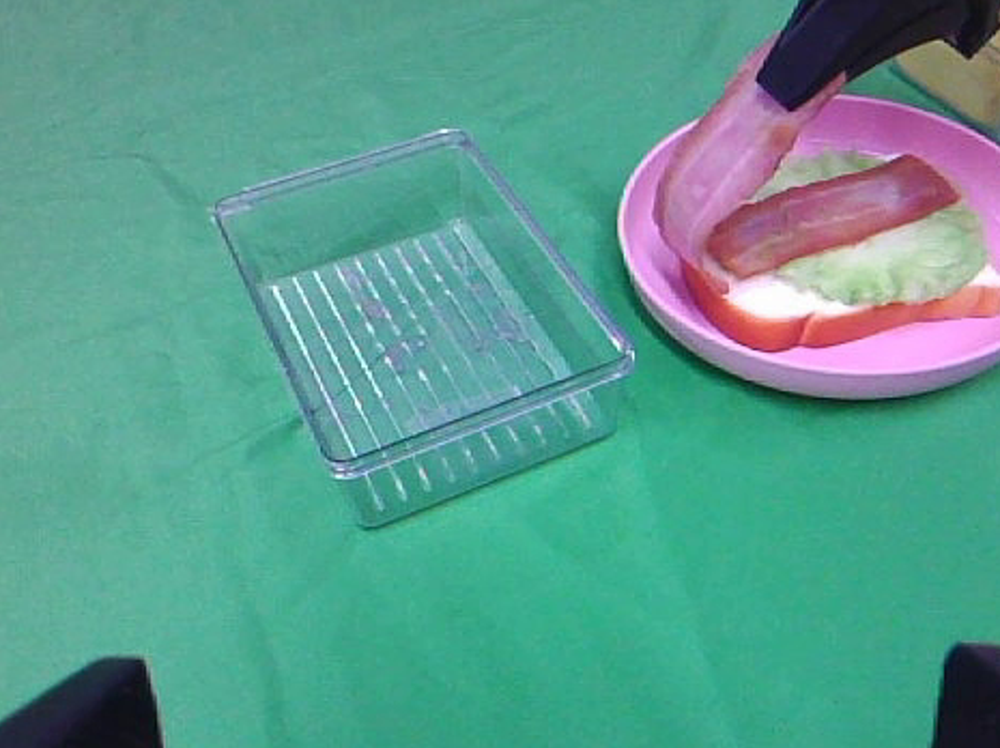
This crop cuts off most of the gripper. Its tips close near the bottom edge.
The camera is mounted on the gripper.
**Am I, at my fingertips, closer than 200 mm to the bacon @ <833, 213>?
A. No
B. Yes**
A. No

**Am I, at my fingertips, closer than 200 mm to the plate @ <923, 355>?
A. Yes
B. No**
B. No

